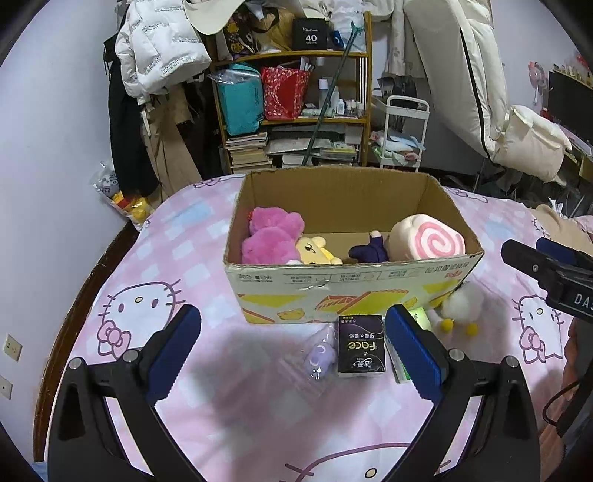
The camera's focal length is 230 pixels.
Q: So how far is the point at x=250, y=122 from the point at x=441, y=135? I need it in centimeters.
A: 114.2 cm
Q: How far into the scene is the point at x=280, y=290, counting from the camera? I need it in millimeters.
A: 185 mm
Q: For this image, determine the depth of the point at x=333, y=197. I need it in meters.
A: 0.289 m
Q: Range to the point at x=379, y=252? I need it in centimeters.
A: 25.1 cm
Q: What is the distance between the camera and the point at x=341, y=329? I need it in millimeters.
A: 215 mm
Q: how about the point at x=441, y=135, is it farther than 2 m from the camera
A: No
